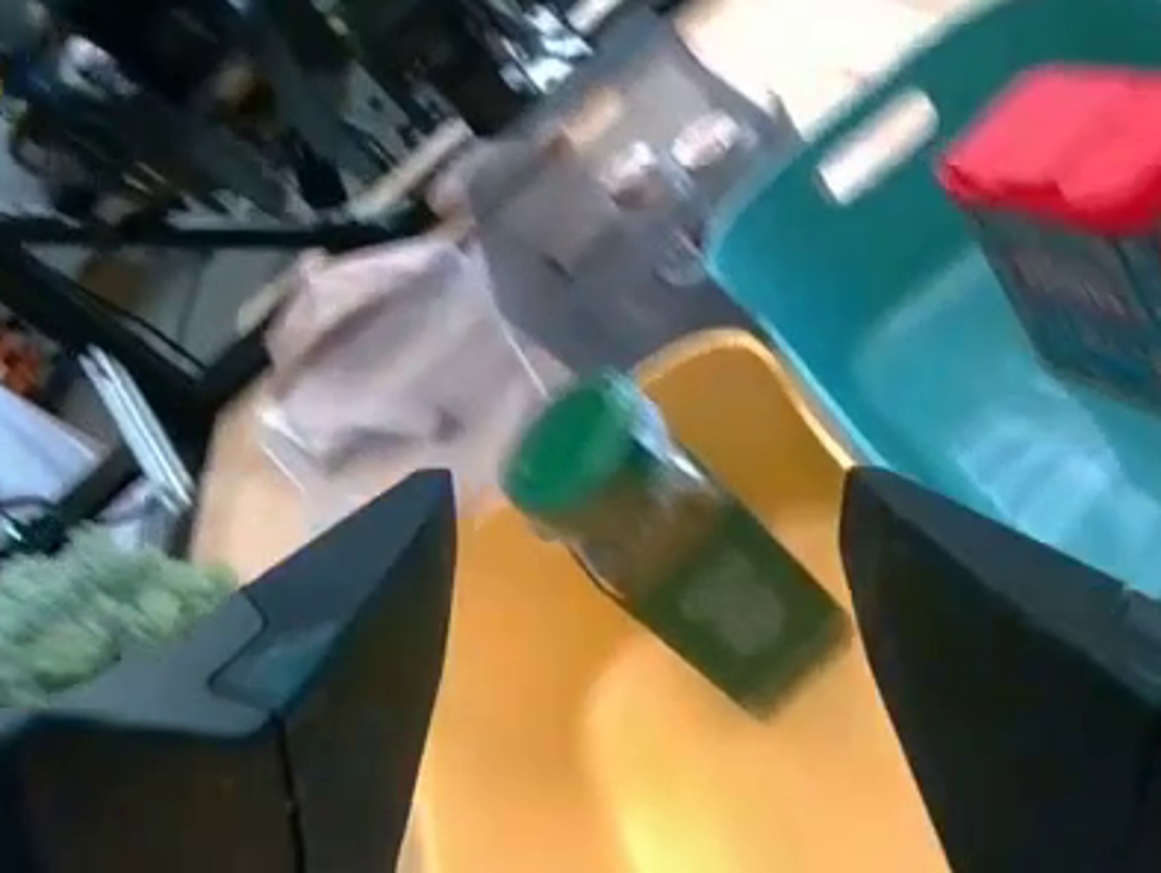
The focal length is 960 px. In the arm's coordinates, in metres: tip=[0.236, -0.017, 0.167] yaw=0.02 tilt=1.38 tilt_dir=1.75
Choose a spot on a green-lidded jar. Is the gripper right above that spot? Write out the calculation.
Green-lidded jar: at (617, 494)
Going straight down, the gripper lands: below the image
Error right in the image ≈ -0.052 m
Error up in the image ≈ 0.095 m
Image right, in the arm's axes = (cos(yaw), sin(yaw)) = (cos(0.02), sin(0.02)) = (1.000, 0.020)
Image up, in the arm's axes = (-sin(yaw), cos(yaw)) = (-0.020, 1.000)
Move = error right * image right + error up * image up = -0.052 * (1.000, 0.020) + 0.095 * (-0.020, 1.000) = (-0.054, 0.094) m
Target = tip + move = (0.236, -0.017) + (-0.054, 0.094) = (0.182, 0.077) m
Distance to move = sqrt((-0.054)^2 + 0.094^2) = 0.108 m
Lined up (within 0.02 m)? 0.108 >= 0.02, so no
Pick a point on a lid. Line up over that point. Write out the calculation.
Lid: at (1094, 140)
Going straight down, the gripper lands: below the image
Error right in the image ≈ 0.086 m
Error up in the image ≈ 0.141 m
Image right, in the arm's axes = (cos(yaw), sin(yaw)) = (cos(0.02), sin(0.02)) = (1.000, 0.020)
Image up, in the arm's axes = (-sin(yaw), cos(yaw)) = (-0.020, 1.000)
Move = error right * image right + error up * image up = 0.086 * (1.000, 0.020) + 0.141 * (-0.020, 1.000) = (0.083, 0.143) m
Target = tip + move = (0.236, -0.017) + (0.083, 0.143) = (0.319, 0.126) m
Distance to move = sqrt(0.083^2 + 0.143^2) = 0.165 m
Lined up before moving (within 0.02 m)? 0.165 >= 0.02, so no
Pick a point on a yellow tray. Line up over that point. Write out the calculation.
Yellow tray: at (599, 771)
Going straight down, the gripper lands: below the image
Error right in the image ≈ -0.134 m
Error up in the image ≈ 0.099 m
Image right, in the arm's axes = (cos(yaw), sin(yaw)) = (cos(0.02), sin(0.02)) = (1.000, 0.020)
Image up, in the arm's axes = (-sin(yaw), cos(yaw)) = (-0.020, 1.000)
Move = error right * image right + error up * image up = -0.134 * (1.000, 0.020) + 0.099 * (-0.020, 1.000) = (-0.136, 0.096) m
Target = tip + move = (0.236, -0.017) + (-0.136, 0.096) = (0.100, 0.079) m
Distance to move = sqrt((-0.136)^2 + 0.096^2) = 0.166 m
Lined up before moving (within 0.02 m)? 0.166 >= 0.02, so no
